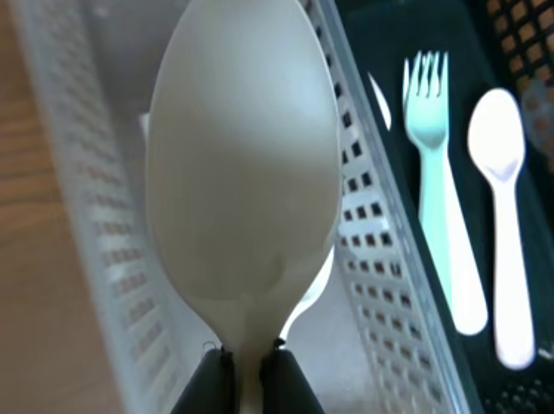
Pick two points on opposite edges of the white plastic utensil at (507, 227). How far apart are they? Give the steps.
True size ≈ 16.0 cm
Edges: (489, 93), (527, 365)
Size in the image = √((527 − 489)² + (365 − 93)²) = 275 px
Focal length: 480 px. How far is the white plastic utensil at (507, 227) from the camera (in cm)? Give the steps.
Depth = focal length × true size ÷ size in the image = 480 × 16.0 ÷ 275 = 27.9 cm
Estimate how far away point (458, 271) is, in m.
0.276
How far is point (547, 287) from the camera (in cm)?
28.2
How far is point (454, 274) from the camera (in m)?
0.275
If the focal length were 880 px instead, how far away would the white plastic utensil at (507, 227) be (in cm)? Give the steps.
Depth = focal length × true size ÷ size in the image = 880 × 16.0 ÷ 275 = 51.2 cm
